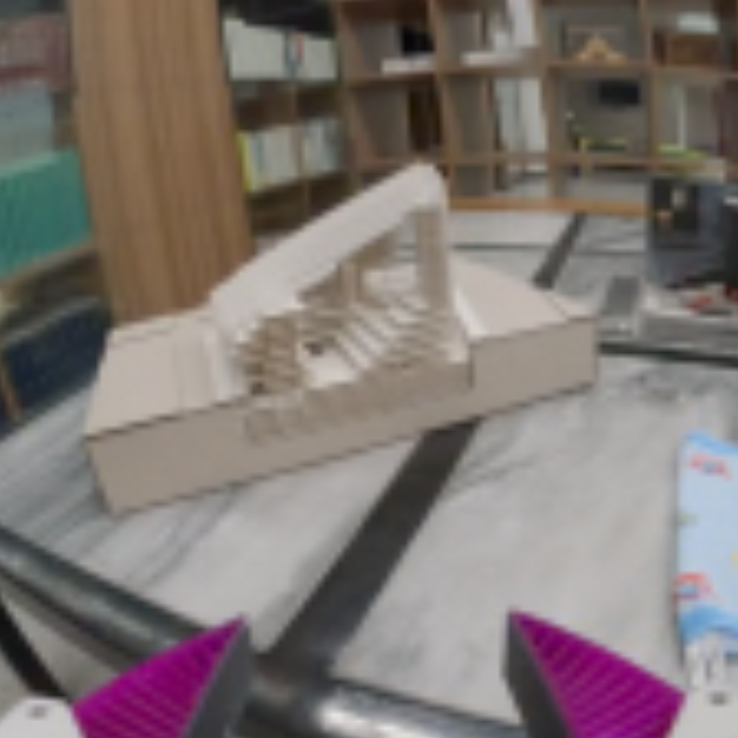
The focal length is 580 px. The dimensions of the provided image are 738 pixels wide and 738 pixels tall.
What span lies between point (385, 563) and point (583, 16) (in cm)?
363.8

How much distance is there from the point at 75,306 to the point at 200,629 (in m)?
1.512

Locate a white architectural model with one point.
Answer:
(306, 339)

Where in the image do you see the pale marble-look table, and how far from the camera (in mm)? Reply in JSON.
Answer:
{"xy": [451, 523], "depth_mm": 447}

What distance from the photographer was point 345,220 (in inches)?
22.96

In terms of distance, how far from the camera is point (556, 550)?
0.403 metres

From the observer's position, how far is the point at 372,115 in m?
3.209

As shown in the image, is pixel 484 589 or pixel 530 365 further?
pixel 530 365

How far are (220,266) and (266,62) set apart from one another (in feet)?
3.266

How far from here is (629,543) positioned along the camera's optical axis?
39.5cm

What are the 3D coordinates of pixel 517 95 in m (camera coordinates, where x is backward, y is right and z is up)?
(-3.766, 1.073, 1.999)

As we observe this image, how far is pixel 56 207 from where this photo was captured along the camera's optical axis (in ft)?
4.747

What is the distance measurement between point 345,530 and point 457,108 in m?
3.244

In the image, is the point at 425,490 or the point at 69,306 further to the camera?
the point at 69,306

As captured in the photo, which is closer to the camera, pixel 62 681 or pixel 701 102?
pixel 62 681

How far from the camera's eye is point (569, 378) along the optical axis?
625 millimetres

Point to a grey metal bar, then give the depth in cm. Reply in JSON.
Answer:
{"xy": [365, 721], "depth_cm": 28.3}

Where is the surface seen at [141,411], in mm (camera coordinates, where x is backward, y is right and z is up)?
(-504, -210, -38)

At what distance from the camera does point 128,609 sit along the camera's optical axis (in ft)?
1.253

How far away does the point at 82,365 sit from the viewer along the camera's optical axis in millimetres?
1625
